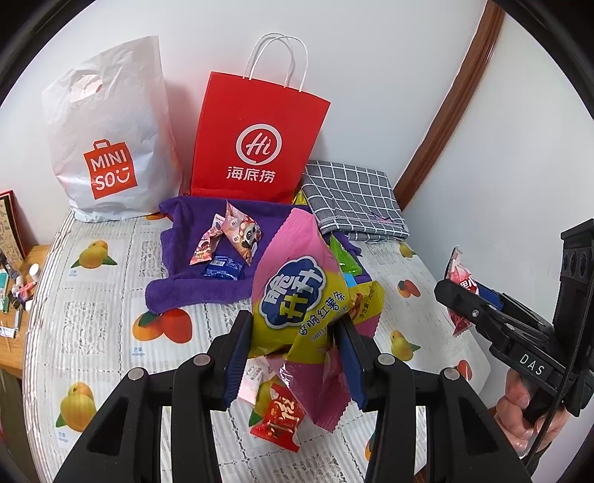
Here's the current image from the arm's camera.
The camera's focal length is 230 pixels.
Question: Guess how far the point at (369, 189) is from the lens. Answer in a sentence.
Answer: The range from the camera to the point at (369, 189) is 627 mm.

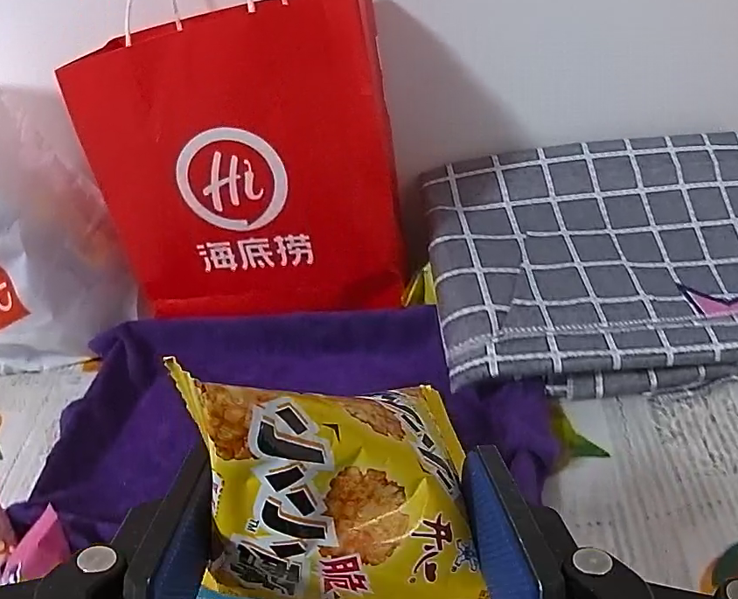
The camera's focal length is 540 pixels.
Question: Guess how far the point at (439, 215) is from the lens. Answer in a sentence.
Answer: The range from the camera to the point at (439, 215) is 446 mm.

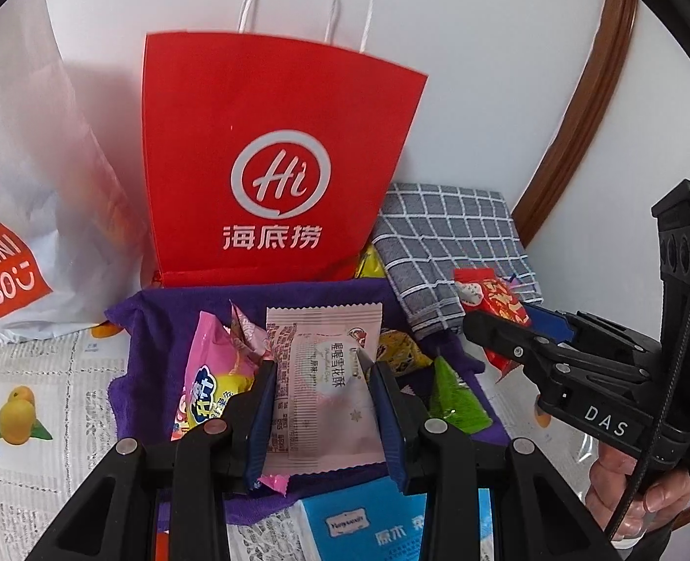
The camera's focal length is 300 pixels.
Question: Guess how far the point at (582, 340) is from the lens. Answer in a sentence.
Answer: The range from the camera to the point at (582, 340) is 145 mm.

